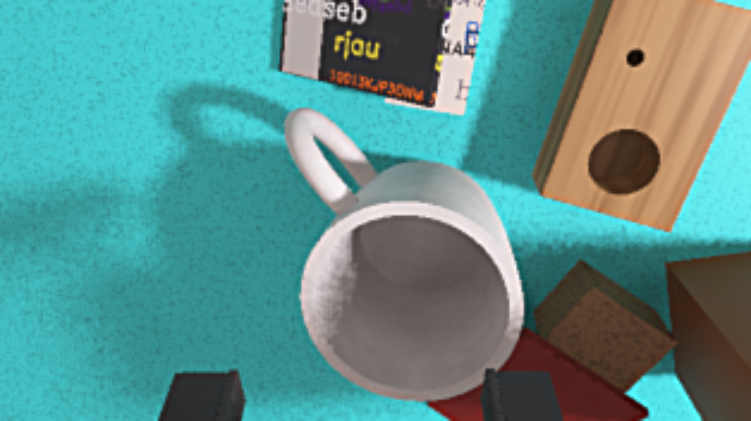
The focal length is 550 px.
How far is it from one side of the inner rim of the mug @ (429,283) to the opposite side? About 71 mm.
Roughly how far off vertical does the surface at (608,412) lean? About 70°.
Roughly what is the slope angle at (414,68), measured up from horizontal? About 24°.
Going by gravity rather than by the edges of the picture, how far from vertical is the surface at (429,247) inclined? About 90°.
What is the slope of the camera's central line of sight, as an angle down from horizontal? About 68°.
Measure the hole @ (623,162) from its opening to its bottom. About 21 mm.
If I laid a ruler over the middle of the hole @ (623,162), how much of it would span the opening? About 26 mm.
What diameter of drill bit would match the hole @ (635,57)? About 6 mm.
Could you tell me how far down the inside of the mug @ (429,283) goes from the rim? About 70 mm.
